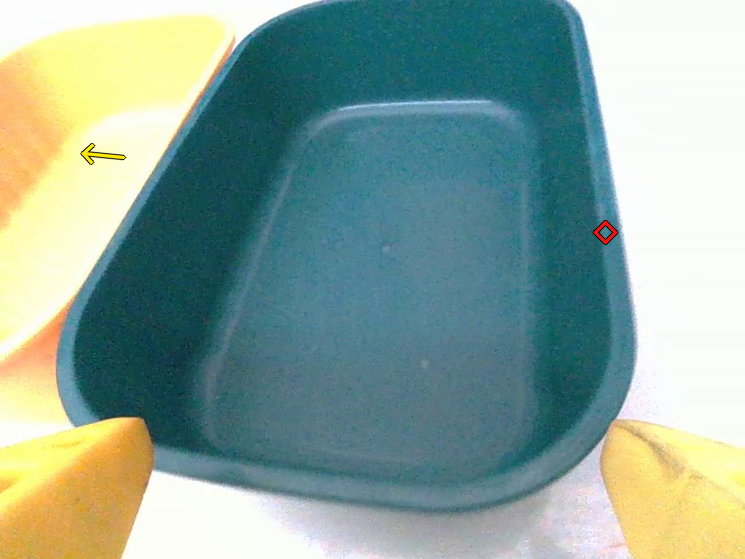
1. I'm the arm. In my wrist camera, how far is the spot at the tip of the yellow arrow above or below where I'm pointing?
0.010 m up
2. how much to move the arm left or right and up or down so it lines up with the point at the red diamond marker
0.064 m to the right, 0.027 m up
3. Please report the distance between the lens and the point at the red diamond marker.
around 0.126 m
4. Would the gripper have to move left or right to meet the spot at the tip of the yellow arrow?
left
